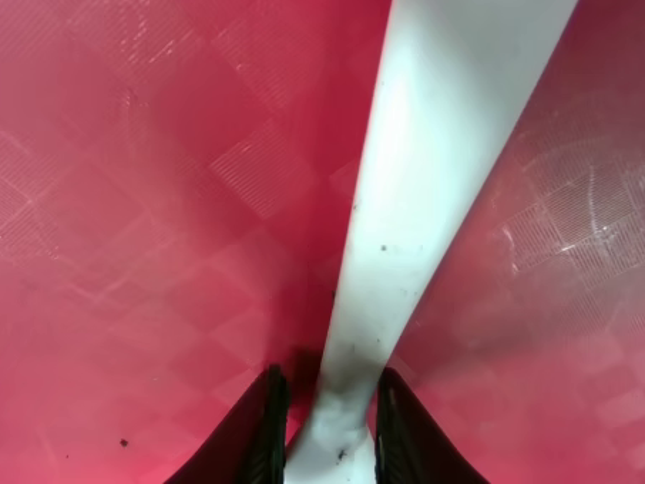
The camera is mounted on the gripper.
**Question:** Would the NumPy slice img[:, :img.shape[1] // 2] include the part of the red tray seen at (90, 228)?
A) yes
B) no
**Answer:** A) yes

**Question:** Which way should the gripper drift, right or left, to bump into the red tray seen at (90, 228)?
A) right
B) left
**Answer:** B) left

**Question:** If this photo were rotated 90 degrees counterclockwise, would the white fork seen at (446, 157) end up nearer the bottom or top?
A) bottom
B) top
**Answer:** B) top

